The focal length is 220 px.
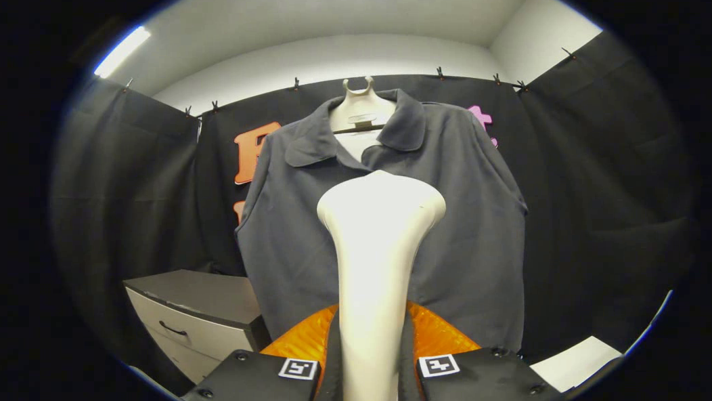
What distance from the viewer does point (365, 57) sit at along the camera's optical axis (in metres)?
1.300

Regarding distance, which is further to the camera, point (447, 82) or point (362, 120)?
point (447, 82)

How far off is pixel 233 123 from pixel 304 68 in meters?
0.694

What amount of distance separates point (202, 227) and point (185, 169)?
39.3 cm

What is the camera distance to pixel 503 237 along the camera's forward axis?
0.253m

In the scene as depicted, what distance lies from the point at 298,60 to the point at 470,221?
1771 mm

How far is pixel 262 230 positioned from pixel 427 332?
0.997 feet

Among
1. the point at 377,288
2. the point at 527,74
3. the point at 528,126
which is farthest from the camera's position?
the point at 527,74

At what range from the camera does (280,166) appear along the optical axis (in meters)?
0.361

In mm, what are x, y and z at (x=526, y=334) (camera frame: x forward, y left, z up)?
(642, -844, -762)

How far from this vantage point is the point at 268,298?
29.1cm

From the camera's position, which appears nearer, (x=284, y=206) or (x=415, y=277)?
(x=415, y=277)

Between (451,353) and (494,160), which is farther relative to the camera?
(494,160)

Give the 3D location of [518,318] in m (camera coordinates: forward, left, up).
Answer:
(0.233, -0.259, -0.214)

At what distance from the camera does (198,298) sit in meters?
0.375

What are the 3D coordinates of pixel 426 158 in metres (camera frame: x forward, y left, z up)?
(0.321, -0.106, 0.075)

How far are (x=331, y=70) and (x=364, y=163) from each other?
1359 millimetres

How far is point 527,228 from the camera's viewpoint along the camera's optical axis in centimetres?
77.2

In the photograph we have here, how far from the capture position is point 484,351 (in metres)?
0.056

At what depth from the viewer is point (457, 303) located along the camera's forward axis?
255mm

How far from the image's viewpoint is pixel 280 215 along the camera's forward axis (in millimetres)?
336

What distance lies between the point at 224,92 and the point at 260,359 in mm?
1972

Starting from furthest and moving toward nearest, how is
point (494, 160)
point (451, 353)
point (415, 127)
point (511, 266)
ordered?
point (415, 127) → point (494, 160) → point (511, 266) → point (451, 353)
